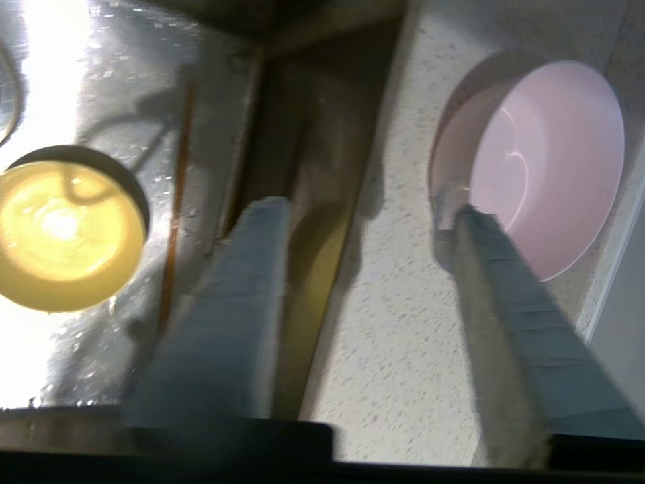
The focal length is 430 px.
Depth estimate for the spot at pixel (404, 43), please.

23.3 centimetres

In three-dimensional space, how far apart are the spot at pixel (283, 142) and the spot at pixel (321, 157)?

6.6 centimetres

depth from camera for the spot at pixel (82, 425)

39.9 centimetres

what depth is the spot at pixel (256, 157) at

38.6 centimetres

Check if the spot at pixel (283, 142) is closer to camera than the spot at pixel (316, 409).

No

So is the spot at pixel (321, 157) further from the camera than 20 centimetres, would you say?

Yes

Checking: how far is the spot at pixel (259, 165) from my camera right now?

37.7 centimetres

